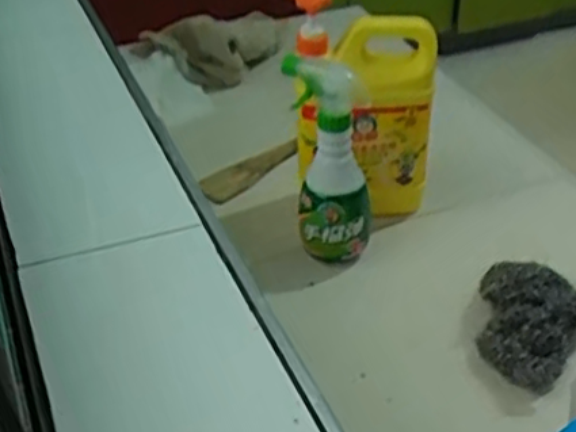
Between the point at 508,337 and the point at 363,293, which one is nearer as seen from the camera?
the point at 508,337

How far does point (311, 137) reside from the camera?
35.57 inches

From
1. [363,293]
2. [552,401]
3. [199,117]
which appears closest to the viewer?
[552,401]

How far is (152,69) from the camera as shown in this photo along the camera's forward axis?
132.3 cm

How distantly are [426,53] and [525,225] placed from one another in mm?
280

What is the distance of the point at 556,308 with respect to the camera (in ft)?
2.432

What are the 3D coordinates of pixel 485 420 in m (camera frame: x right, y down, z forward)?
(0.178, 0.185, 0.697)

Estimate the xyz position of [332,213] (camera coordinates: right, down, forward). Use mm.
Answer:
(47, -3, 829)

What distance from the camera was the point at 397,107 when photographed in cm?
87.0

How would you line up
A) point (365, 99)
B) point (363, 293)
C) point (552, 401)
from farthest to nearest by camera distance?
point (363, 293) → point (365, 99) → point (552, 401)

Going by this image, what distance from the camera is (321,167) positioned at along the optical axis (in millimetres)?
810

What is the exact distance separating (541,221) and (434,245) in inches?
6.14

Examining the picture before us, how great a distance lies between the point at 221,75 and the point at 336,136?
1.764 feet

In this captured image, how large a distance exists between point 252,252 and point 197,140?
385mm

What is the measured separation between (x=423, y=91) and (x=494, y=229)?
0.227 m

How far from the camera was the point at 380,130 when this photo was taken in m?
0.888

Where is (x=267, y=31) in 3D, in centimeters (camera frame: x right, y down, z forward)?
(-3.4, -32.0, 139.7)

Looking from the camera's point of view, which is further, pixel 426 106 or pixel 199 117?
pixel 199 117

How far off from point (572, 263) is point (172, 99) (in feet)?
2.116

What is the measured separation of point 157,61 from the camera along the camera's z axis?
1358mm

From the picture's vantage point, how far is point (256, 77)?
1.333m

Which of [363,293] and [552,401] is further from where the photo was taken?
[363,293]

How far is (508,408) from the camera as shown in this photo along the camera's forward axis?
2.299 feet
